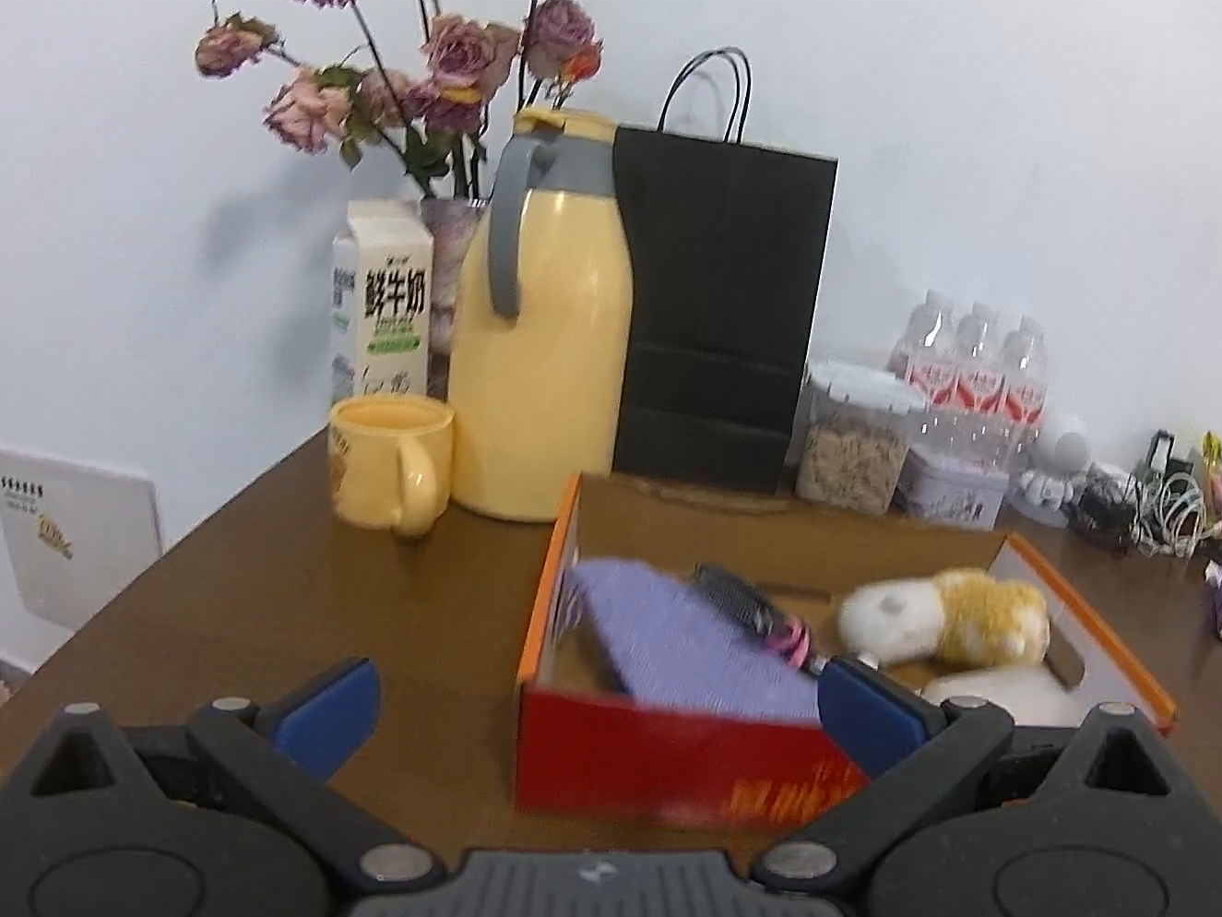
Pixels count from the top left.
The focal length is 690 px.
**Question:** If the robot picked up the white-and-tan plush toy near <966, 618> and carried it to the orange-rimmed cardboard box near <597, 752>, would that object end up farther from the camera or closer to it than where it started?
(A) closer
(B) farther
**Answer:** A

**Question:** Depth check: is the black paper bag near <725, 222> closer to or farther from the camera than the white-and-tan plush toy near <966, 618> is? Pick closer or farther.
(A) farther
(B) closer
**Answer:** A

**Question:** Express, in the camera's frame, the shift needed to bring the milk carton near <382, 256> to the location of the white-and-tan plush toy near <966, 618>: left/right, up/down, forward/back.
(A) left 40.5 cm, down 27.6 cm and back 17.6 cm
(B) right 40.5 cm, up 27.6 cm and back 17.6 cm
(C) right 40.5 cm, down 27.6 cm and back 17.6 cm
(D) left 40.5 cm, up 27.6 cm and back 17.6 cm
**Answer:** C

